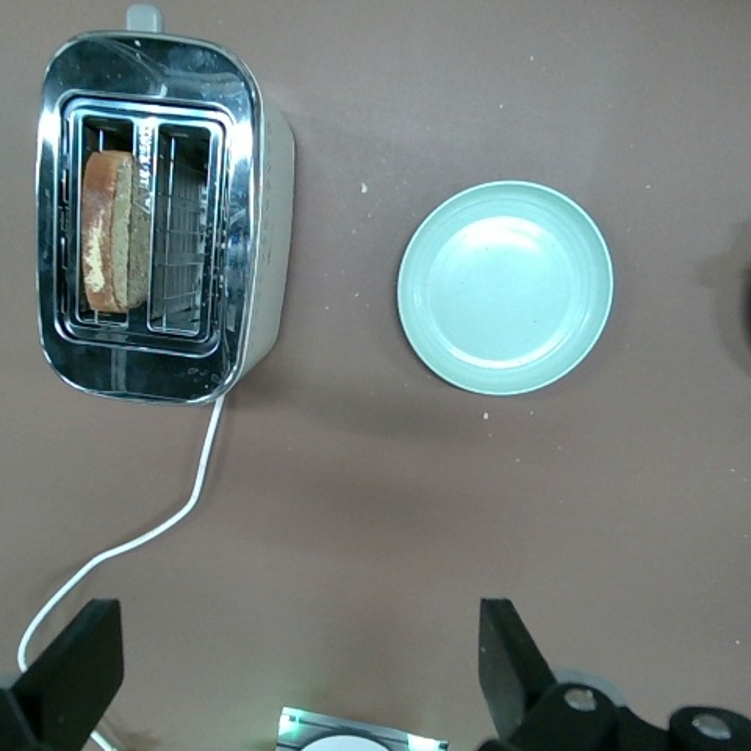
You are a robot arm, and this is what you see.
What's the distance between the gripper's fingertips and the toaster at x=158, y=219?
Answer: Distance is 0.34 m.
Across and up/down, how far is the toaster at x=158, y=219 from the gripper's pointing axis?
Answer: Move 0.12 m to the left and 0.15 m up.
